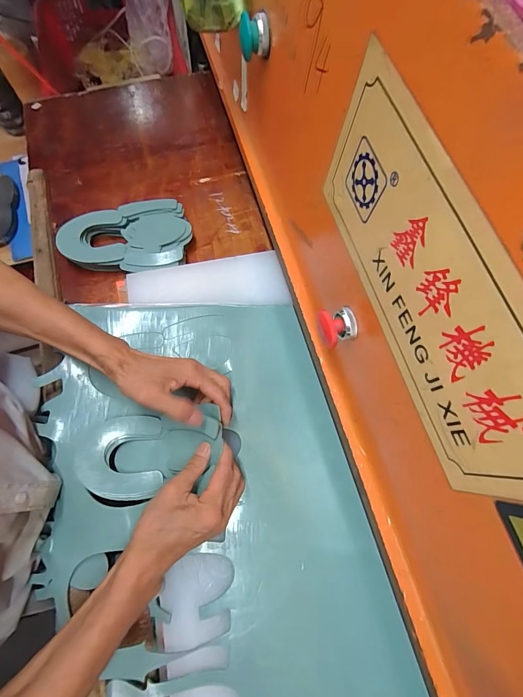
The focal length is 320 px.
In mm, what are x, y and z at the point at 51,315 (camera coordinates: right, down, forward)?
(-232, -37, 346)

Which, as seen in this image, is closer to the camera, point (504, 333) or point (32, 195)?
point (504, 333)

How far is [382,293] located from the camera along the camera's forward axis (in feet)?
0.835

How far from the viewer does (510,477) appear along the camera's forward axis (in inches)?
7.12

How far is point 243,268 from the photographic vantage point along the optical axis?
0.524 meters

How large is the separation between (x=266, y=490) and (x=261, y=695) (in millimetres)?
206

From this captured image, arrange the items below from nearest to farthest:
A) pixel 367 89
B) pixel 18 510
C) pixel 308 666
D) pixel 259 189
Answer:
pixel 367 89, pixel 18 510, pixel 308 666, pixel 259 189

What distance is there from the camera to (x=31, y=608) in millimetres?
402

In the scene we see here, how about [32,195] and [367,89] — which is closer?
[367,89]

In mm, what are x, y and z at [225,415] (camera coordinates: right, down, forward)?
(-44, 80, 384)

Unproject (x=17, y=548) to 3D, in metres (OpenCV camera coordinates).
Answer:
(-0.269, 0.220, 0.344)

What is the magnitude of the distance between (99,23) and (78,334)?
1.133 metres

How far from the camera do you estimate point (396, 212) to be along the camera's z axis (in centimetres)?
21.7

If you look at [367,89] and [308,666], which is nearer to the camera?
[367,89]

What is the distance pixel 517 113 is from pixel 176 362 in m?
0.333

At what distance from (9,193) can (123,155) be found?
0.412m

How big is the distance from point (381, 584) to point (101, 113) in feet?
3.096

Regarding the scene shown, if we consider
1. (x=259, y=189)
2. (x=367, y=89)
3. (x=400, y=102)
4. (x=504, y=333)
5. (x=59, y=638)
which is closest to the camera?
(x=504, y=333)

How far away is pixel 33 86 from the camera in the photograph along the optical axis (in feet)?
2.388

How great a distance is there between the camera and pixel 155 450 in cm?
41.7

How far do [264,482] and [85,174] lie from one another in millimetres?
630

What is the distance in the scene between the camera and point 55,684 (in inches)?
9.99

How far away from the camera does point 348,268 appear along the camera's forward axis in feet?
1.755
